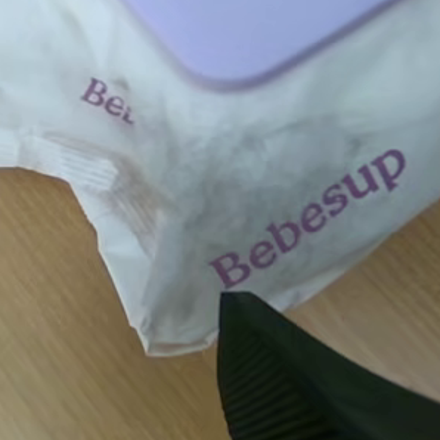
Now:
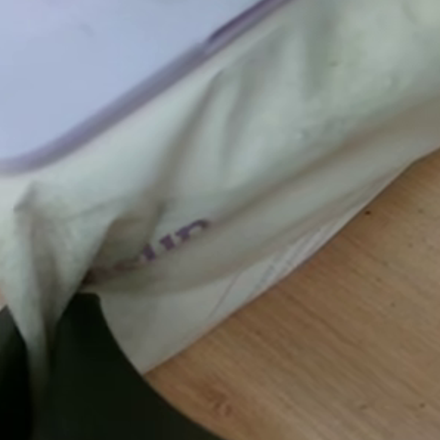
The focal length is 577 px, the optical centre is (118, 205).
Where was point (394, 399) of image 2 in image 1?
out of view
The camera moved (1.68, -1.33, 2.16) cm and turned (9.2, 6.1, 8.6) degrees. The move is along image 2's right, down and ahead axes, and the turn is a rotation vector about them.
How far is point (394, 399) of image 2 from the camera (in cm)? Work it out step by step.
Same point in image 1: out of view, so can't triangulate
Estimated depth ≈ 14.7 cm
